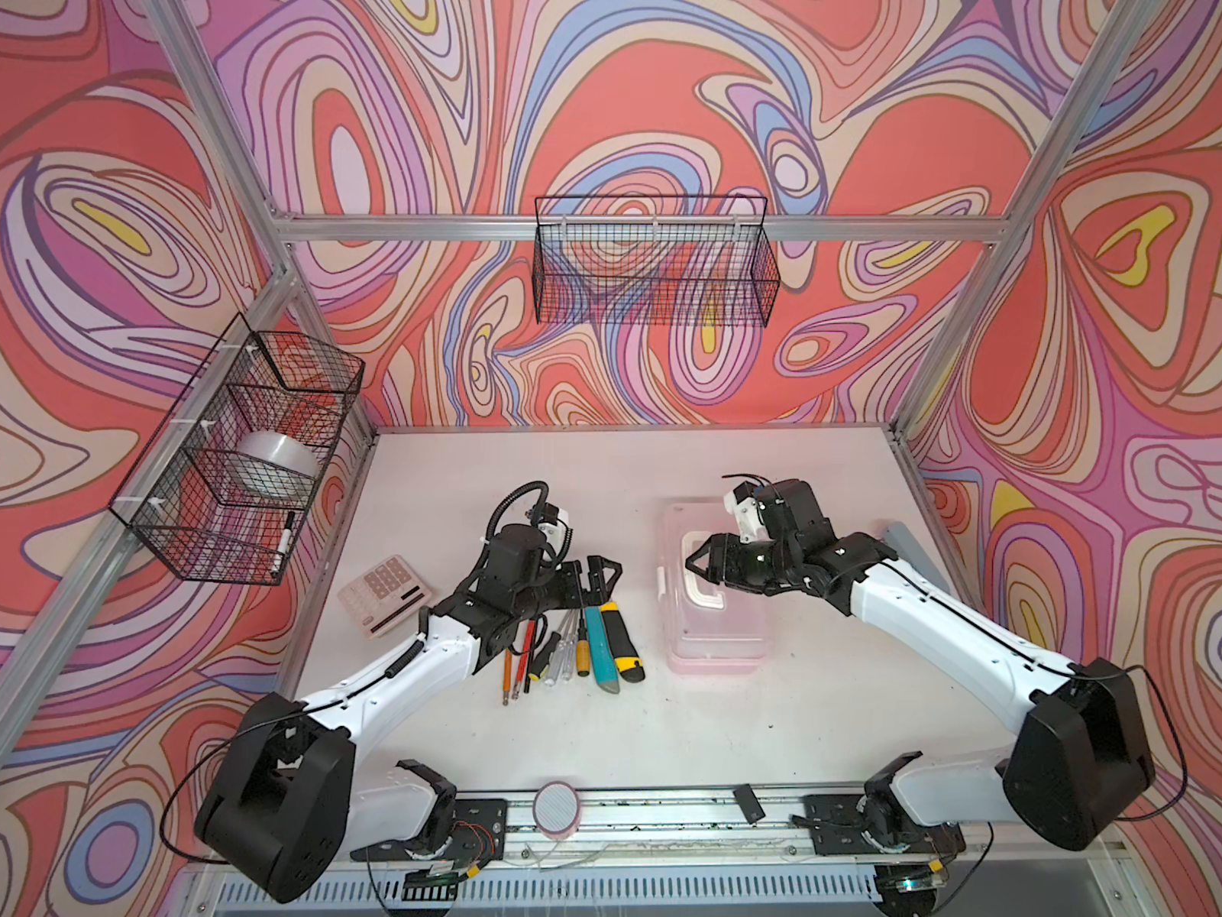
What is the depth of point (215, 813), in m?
0.42
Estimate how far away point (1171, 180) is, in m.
0.67
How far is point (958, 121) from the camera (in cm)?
82.9
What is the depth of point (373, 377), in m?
1.17
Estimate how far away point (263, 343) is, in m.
0.84
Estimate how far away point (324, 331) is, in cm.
105.6
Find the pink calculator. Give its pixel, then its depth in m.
(386, 594), 0.951 m
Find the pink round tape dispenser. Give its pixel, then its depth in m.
(557, 811), 0.715 m
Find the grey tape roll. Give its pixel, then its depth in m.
(273, 448), 0.755 m
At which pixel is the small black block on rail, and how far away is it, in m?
(752, 811), 0.764 m
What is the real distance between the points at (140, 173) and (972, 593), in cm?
140.8
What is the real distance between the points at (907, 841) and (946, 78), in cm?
102.3
